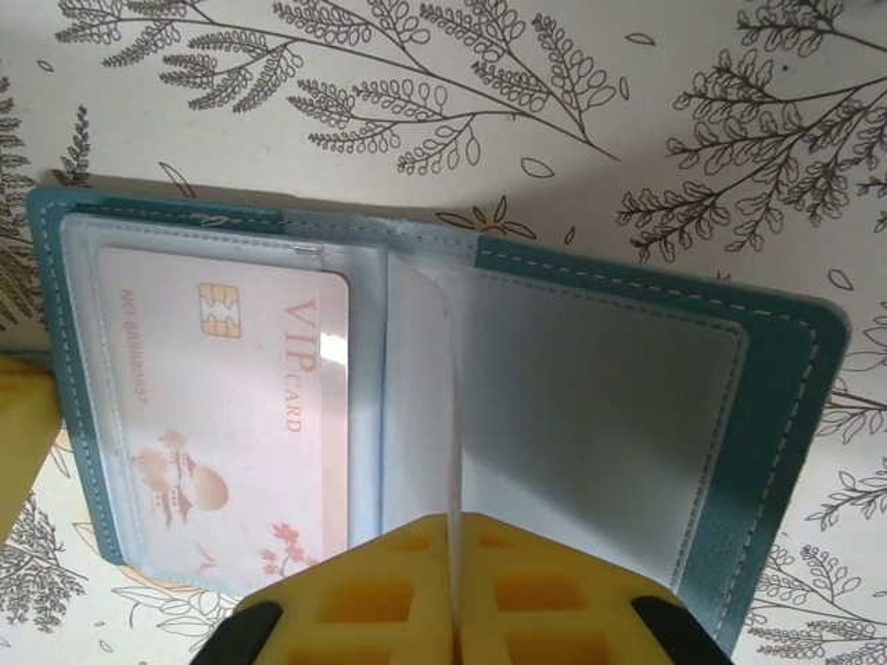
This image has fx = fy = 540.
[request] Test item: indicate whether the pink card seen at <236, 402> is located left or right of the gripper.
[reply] left
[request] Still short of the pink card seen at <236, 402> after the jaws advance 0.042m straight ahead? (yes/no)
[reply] no
